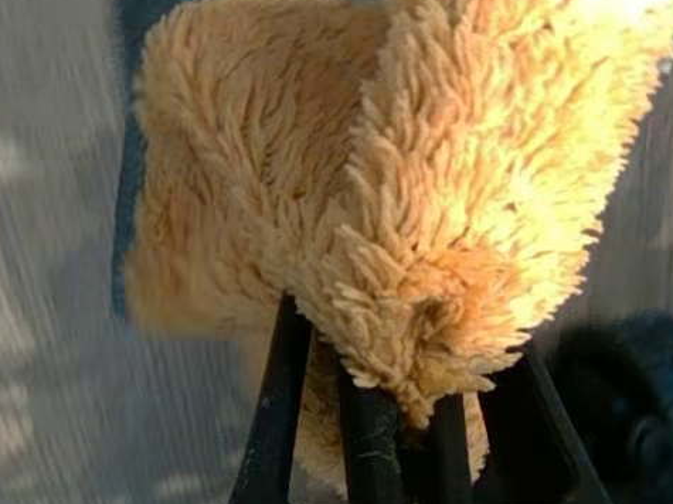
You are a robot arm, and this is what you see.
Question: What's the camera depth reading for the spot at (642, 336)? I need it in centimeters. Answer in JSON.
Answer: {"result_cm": 58.3}

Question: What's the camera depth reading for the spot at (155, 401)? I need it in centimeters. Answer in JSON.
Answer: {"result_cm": 58.3}

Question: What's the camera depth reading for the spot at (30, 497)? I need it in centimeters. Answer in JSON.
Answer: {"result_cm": 58.3}

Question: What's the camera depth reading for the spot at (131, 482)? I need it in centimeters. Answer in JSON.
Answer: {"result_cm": 60.2}

